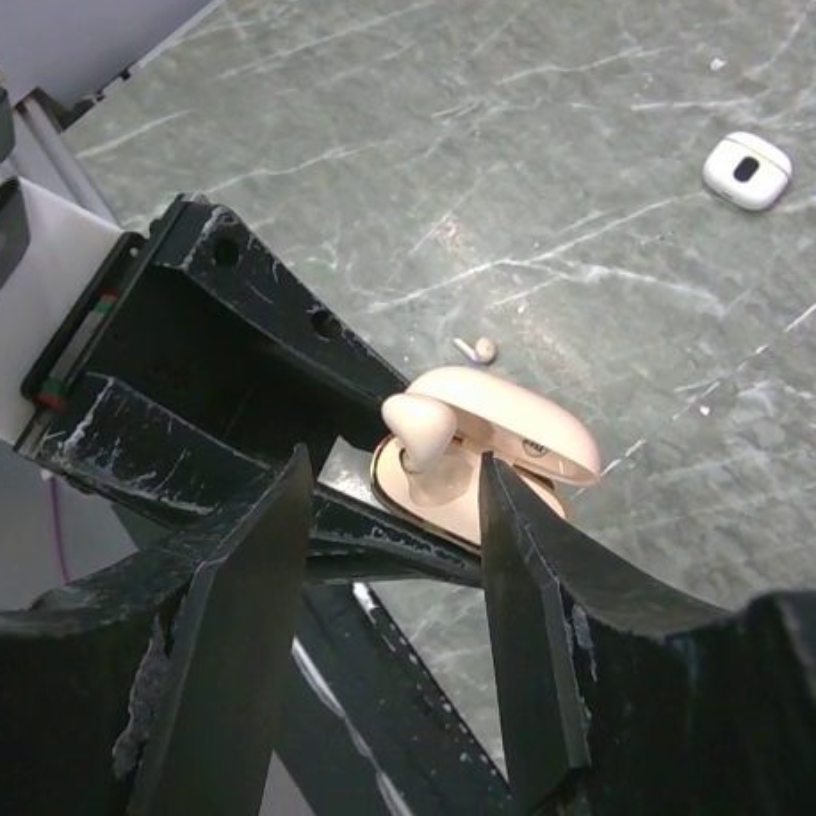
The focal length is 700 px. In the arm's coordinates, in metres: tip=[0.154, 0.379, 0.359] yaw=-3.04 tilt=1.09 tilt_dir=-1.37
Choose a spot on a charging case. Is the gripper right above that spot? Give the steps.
Charging case: pixel (512, 423)
Spot straight below the gripper: (419, 480)
Offset right in the image ≈ 0.024 m
Offset up in the image ≈ 0.013 m
Image right, in the arm's axes = (cos(yaw), sin(yaw)) = (cos(-3.04), sin(-3.04)) = (-0.995, -0.101)
Image up, in the arm's axes = (-sin(yaw), cos(yaw)) = (0.101, -0.995)
Move = offset right * image right + offset up * image up = 0.024 * (-0.995, -0.101) + 0.013 * (0.101, -0.995) = (-0.023, -0.015) m
Goal = tip + move = (0.154, 0.379) + (-0.023, -0.015) = (0.131, 0.364) m
Length of the move = sqrt((-0.023)^2 + (-0.015)^2) = 0.027 m
Lined up (within 0.02 m)? 0.027 >= 0.02, so no
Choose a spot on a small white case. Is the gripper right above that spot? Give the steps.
Small white case: pixel (749, 170)
Spot straight below the gripper: (419, 480)
Offset right in the image ≈ 0.170 m
Offset up in the image ≈ 0.225 m
Image right, in the arm's axes = (cos(yaw), sin(yaw)) = (cos(-3.04), sin(-3.04)) = (-0.995, -0.101)
Image up, in the arm's axes = (-sin(yaw), cos(yaw)) = (0.101, -0.995)
Move = offset right * image right + offset up * image up = 0.170 * (-0.995, -0.101) + 0.225 * (0.101, -0.995) = (-0.146, -0.241) m
Goal = tip + move = (0.154, 0.379) + (-0.146, -0.241) = (0.008, 0.138) m
Length of the move = sqrt((-0.146)^2 + (-0.241)^2) = 0.282 m
Lined up (within 0.02 m)? 0.282 >= 0.02, so no
